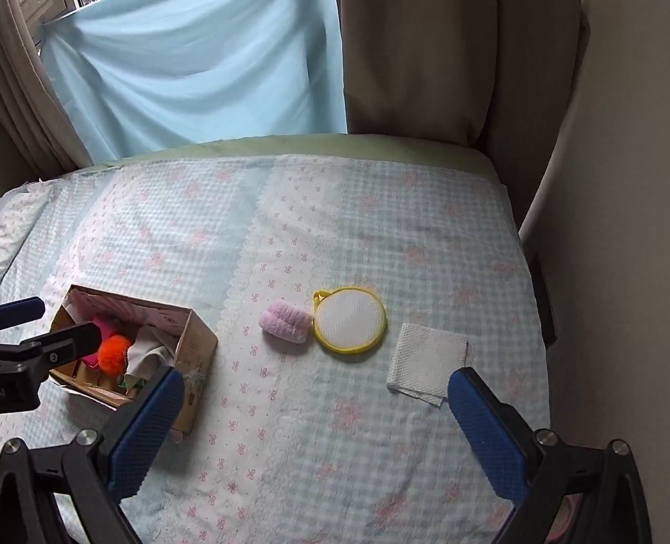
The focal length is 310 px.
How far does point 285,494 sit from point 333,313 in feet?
0.82

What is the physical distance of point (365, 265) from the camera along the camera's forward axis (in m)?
0.48

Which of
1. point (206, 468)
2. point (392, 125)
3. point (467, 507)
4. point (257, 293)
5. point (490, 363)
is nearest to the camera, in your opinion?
point (467, 507)

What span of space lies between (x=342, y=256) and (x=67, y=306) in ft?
1.59

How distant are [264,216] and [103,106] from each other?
3.201ft

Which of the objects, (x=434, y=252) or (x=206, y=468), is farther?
(x=434, y=252)

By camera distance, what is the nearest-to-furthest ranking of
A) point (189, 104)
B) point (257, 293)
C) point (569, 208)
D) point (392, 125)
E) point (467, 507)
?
point (467, 507), point (257, 293), point (569, 208), point (392, 125), point (189, 104)

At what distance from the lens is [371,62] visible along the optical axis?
1.853ft

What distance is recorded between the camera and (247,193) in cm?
60.3

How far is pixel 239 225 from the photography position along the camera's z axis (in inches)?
21.88

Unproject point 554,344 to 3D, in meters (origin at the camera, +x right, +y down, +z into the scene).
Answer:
(0.474, 0.149, 0.533)

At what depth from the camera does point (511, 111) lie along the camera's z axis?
1.848 ft

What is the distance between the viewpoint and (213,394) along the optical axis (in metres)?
0.38

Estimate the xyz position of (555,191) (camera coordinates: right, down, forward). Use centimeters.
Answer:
(52.7, -19.4, 58.7)

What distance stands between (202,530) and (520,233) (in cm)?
97.5

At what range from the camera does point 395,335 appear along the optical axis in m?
0.41

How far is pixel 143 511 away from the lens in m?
0.27

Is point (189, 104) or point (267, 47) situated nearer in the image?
point (267, 47)

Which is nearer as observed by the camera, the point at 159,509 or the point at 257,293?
the point at 159,509

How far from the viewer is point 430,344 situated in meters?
0.39

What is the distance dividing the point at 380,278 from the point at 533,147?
548 millimetres

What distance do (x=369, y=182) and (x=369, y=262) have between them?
189 mm

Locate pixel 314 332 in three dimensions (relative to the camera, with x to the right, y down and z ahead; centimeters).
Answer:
(-2.7, 8.3, 42.4)
